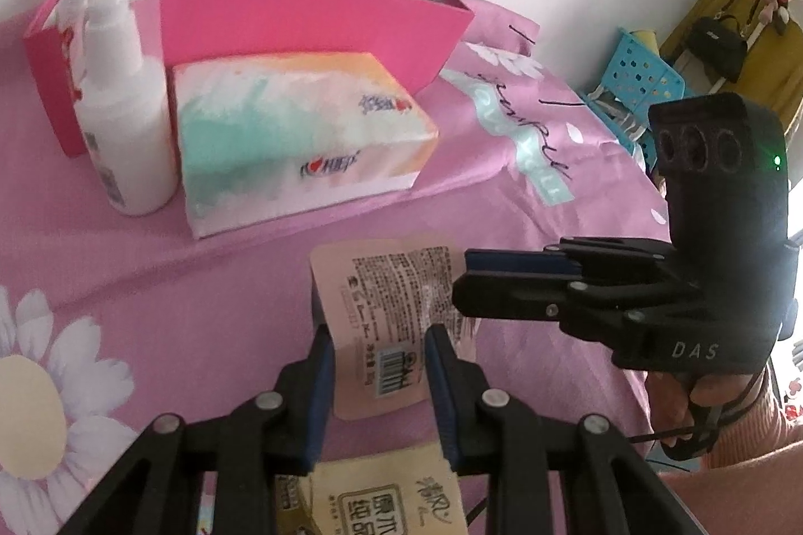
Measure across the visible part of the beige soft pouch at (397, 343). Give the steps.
Real size ≈ 7.1 cm
Opposite edges: (381, 238), (408, 407)
Size in pixels = √((408 − 381)² + (407 − 238)²) = 171 px
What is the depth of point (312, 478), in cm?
9.5
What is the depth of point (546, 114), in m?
0.346
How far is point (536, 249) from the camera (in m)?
0.223
